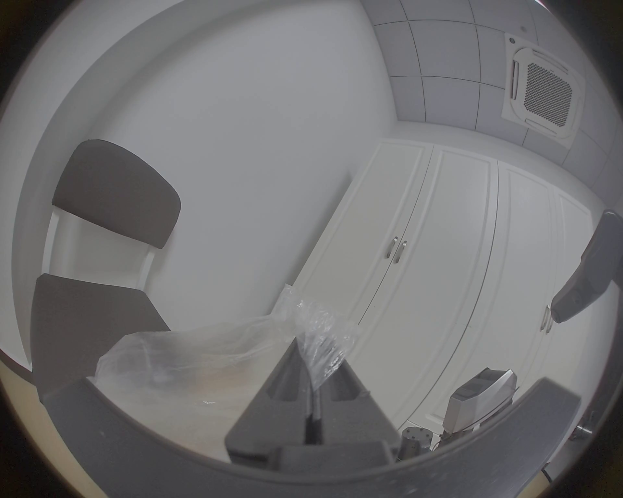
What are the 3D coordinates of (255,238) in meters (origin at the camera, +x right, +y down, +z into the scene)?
(-0.291, -0.060, 0.854)

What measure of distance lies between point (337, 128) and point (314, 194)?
49.4cm

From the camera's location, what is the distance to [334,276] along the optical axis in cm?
80.0

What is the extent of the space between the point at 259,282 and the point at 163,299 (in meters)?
0.54

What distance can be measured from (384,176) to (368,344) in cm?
86.1

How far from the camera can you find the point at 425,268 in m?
0.62

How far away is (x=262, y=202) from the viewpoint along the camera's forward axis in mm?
805

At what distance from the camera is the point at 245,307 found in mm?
968

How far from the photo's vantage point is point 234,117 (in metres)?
0.53

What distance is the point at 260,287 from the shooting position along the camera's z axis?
1006 mm

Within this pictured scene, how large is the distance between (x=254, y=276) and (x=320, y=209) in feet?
2.09

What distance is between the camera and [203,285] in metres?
0.71

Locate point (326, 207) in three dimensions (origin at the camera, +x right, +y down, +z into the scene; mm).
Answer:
(111, -309, 1216)

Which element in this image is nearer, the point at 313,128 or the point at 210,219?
the point at 210,219

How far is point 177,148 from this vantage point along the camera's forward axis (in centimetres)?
43.8

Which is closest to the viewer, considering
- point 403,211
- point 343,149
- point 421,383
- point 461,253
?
point 421,383

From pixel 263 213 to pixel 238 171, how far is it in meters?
0.25

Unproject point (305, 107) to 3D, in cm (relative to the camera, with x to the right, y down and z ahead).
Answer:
(-3.5, -77.3, 74.2)

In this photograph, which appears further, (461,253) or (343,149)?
(343,149)

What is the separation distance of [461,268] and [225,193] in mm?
1033

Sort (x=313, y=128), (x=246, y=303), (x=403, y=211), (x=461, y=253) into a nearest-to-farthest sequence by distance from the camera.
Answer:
(x=461, y=253), (x=403, y=211), (x=313, y=128), (x=246, y=303)

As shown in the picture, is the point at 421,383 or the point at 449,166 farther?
the point at 449,166

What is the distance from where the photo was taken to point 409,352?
532mm
